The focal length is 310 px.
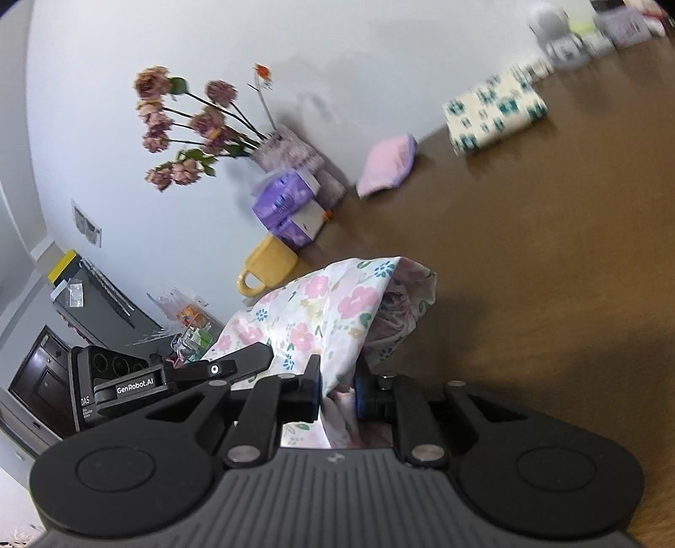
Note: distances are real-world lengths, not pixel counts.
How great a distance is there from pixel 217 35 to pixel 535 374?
0.94m

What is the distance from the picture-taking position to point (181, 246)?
1.43m

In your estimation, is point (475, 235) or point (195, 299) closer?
point (475, 235)

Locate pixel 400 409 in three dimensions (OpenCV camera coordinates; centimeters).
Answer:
(1.6, 3.2, 7.4)

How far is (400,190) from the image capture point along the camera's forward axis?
511 millimetres

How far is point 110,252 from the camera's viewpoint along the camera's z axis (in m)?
1.88

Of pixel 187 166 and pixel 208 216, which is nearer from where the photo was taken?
pixel 187 166

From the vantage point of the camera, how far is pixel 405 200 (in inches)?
18.48

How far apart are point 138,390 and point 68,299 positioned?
9.885 feet

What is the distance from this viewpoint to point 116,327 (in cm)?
233.4

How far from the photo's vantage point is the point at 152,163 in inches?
41.46

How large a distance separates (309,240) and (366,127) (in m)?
0.31

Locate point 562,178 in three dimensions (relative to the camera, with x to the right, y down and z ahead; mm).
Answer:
(214, -100, 230)

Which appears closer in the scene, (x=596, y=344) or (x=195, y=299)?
(x=596, y=344)

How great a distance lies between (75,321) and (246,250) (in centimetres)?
220.7

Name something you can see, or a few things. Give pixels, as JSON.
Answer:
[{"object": "garment", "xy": [325, 308]}]

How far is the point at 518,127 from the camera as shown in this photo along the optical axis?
33.5 cm

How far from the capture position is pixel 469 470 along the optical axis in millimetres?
48
